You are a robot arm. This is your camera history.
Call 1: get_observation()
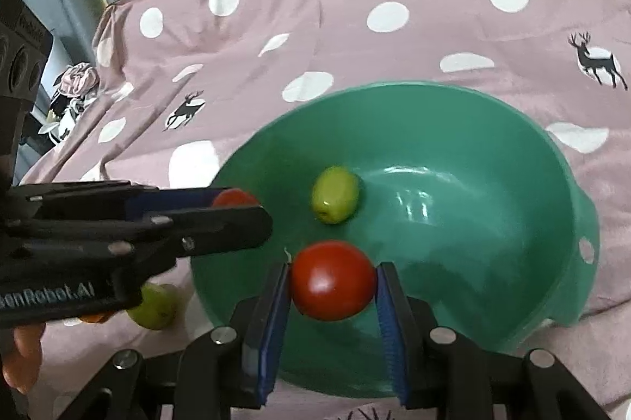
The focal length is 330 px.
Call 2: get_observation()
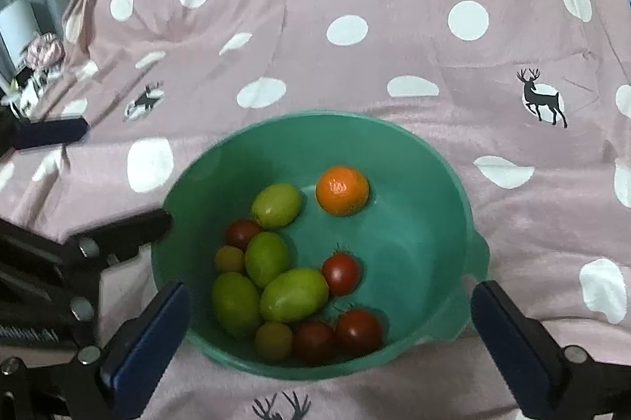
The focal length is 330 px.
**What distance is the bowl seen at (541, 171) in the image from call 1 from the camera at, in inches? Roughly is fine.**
about 6 inches

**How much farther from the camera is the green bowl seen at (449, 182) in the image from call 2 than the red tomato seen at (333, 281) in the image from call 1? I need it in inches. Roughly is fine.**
4 inches

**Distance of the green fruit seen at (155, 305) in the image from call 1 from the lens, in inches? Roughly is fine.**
about 8 inches

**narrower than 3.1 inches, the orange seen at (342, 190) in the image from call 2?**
yes

